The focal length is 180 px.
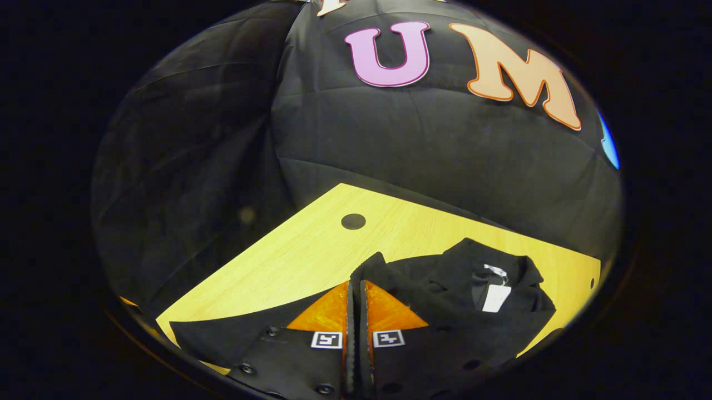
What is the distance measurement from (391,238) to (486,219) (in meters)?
0.314

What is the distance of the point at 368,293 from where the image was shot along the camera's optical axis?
0.119m

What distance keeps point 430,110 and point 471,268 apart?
421 millimetres

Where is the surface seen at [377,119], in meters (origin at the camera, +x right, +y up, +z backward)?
(0.077, 0.325, -0.463)

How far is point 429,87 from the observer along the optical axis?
1.056 ft

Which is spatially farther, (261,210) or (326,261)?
(261,210)

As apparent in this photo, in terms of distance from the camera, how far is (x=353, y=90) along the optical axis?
1.415 feet

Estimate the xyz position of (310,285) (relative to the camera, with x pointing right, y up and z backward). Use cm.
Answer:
(-5.9, -11.0, -24.2)

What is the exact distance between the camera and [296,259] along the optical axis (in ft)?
0.934

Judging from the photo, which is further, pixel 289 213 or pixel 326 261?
pixel 289 213

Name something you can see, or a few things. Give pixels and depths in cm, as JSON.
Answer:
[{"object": "table", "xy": [311, 249], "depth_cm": 30.4}]

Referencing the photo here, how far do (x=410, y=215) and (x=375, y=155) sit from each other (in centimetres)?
26.8

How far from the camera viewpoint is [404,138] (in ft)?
1.488

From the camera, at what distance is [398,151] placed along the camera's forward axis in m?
0.487

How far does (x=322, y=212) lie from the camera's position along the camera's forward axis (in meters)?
0.398

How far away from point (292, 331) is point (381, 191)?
0.574m

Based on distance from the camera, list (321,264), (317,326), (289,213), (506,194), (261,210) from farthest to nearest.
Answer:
1. (289,213)
2. (261,210)
3. (506,194)
4. (321,264)
5. (317,326)

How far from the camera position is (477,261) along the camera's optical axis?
254 mm
